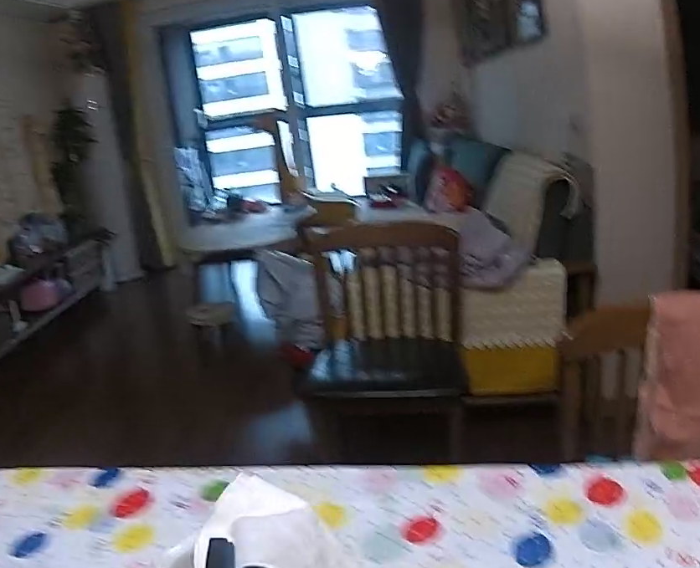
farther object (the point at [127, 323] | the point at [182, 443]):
The point at [127, 323]
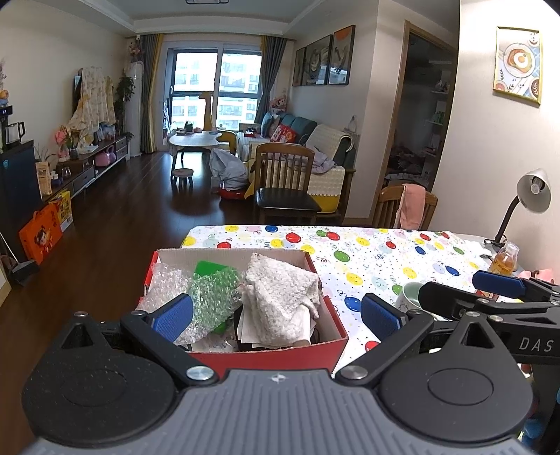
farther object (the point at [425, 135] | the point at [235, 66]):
The point at [235, 66]
